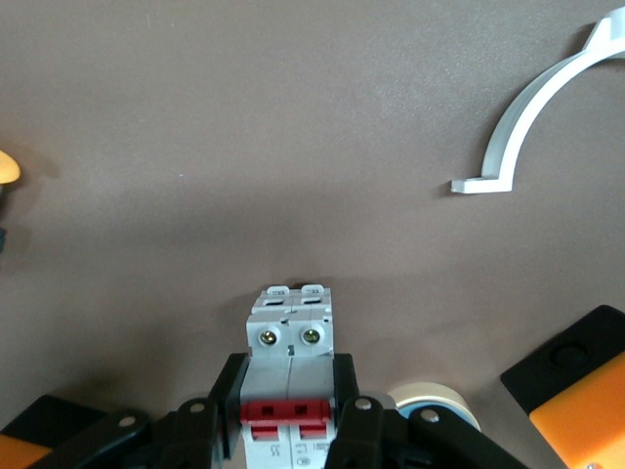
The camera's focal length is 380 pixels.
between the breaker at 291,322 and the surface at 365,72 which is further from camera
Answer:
The surface at 365,72
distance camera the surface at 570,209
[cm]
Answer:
19.1 centimeters
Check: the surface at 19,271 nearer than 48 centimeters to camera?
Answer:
Yes
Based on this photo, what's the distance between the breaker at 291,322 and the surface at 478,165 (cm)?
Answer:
12.0 centimeters
